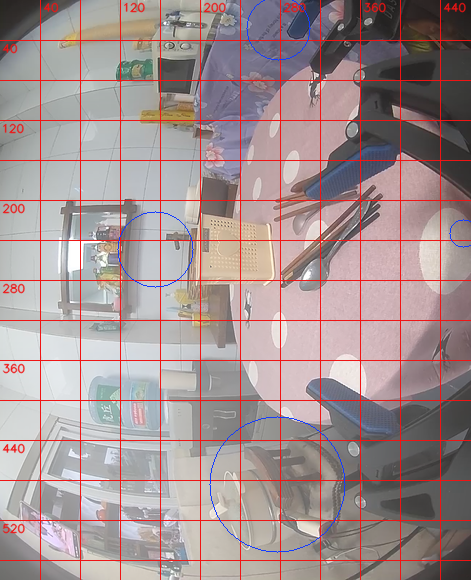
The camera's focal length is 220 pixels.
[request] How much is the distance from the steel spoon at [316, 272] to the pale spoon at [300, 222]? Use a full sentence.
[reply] The direct distance between the steel spoon at [316, 272] and the pale spoon at [300, 222] works out to 10.3 cm.
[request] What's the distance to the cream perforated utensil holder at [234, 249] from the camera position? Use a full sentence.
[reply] In camera coordinates, the cream perforated utensil holder at [234, 249] has a depth of 43.6 cm.
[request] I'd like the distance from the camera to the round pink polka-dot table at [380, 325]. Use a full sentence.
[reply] The z-distance from the camera to the round pink polka-dot table at [380, 325] is 19.1 cm.
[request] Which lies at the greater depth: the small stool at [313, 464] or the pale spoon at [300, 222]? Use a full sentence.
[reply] Between the small stool at [313, 464] and the pale spoon at [300, 222], the object deeper in the scene is the small stool.
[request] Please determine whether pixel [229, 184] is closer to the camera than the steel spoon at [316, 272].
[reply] no
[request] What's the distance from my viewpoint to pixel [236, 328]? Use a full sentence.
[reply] The depth of pixel [236, 328] is 72.8 cm.
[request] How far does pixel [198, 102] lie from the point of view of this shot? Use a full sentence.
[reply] From the viewpoint of this photo, pixel [198, 102] is 85.7 cm away.
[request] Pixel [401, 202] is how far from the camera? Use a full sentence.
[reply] The image puts pixel [401, 202] at a depth of 16.0 cm.
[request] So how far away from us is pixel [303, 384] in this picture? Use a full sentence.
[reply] From where the picture was taken, pixel [303, 384] is about 32.3 cm away.
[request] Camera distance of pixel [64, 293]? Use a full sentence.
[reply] Pixel [64, 293] has a depth from the camera of 115.9 cm.
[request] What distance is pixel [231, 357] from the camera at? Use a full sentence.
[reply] Seen from the camera, pixel [231, 357] lies at a depth of 116.6 cm.
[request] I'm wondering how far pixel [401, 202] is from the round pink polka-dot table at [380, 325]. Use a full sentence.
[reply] The segment joining the round pink polka-dot table at [380, 325] and pixel [401, 202] has a length of 12.4 cm.
